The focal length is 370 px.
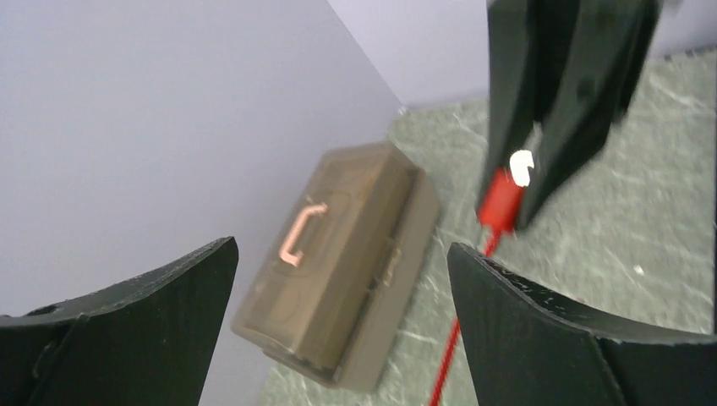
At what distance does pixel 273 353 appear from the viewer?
56.8 centimetres

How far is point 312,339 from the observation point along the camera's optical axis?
1.763 ft

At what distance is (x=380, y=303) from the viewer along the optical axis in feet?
2.02

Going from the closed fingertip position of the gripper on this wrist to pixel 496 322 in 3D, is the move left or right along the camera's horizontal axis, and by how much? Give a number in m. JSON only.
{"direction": "right", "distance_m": 0.043}

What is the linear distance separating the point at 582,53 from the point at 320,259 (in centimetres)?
48.3

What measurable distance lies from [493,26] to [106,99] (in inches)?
25.62

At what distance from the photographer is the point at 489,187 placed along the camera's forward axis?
21.2 centimetres

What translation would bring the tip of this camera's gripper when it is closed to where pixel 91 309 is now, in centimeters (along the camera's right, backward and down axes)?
(-4.9, 7.4, 0.4)

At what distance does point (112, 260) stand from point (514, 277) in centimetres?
68.5

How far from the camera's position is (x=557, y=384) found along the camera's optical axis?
6.9 cm

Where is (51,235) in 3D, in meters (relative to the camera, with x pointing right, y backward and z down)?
(-0.470, -0.554, 0.046)

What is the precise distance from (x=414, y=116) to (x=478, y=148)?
11.15 inches

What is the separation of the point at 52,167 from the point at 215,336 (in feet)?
2.00

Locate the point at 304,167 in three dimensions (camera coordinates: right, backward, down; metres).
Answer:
(-0.128, -0.883, -0.090)

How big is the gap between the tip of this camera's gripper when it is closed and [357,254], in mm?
460

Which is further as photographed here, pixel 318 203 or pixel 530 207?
pixel 318 203

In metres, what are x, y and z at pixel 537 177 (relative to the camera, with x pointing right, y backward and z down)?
(0.095, -0.193, -0.015)

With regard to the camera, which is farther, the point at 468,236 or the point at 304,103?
the point at 304,103

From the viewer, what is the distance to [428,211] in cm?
73.1

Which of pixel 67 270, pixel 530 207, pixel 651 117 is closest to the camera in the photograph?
pixel 530 207

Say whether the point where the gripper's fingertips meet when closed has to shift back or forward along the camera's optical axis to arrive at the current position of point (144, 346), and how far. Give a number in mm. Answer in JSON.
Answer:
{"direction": "back", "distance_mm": 65}

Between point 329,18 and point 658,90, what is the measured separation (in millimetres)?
722

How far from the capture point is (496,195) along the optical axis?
20.4 centimetres

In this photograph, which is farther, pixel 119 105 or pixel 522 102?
pixel 119 105

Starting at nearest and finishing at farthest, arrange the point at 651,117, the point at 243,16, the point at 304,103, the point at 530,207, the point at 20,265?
the point at 530,207 < the point at 20,265 < the point at 651,117 < the point at 243,16 < the point at 304,103

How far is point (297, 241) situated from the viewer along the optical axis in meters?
0.65

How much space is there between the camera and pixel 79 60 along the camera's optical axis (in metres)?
0.58
